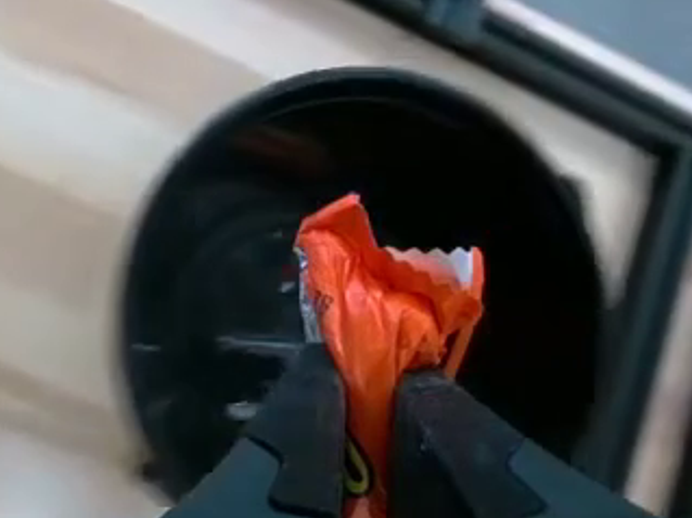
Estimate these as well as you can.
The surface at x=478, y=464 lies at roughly 7.0 cm from the camera.
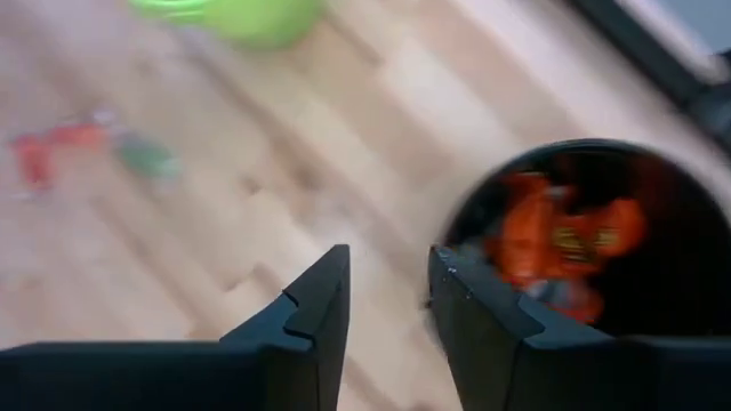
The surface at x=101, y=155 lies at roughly 33.8 cm from the camera.
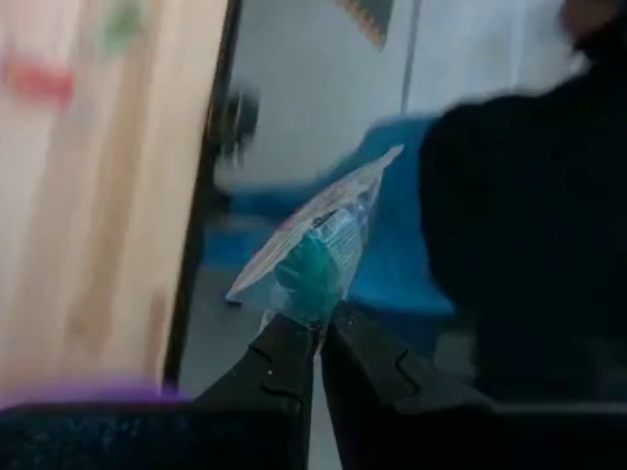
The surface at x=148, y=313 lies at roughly 38.5 cm from the camera.
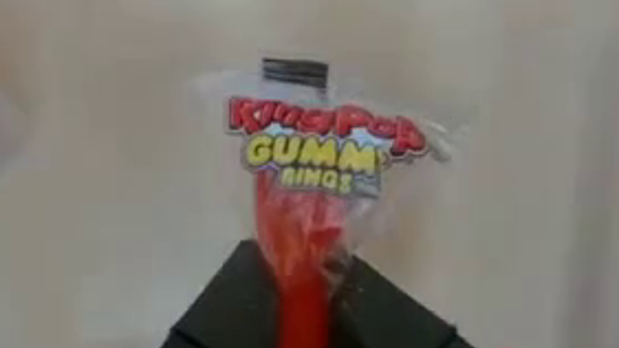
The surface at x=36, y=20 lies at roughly 12.8 cm from the camera.
